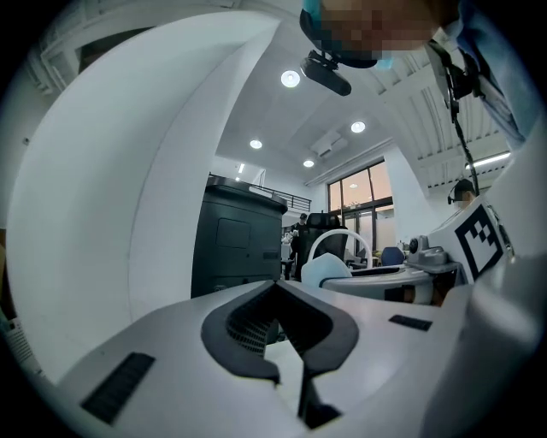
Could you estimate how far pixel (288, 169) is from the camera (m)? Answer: approximately 6.6 m
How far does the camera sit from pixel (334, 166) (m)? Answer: approximately 5.4 m
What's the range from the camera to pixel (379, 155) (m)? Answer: approximately 3.9 m
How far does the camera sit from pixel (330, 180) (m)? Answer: approximately 6.2 m
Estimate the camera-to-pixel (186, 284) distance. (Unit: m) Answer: approximately 0.2 m
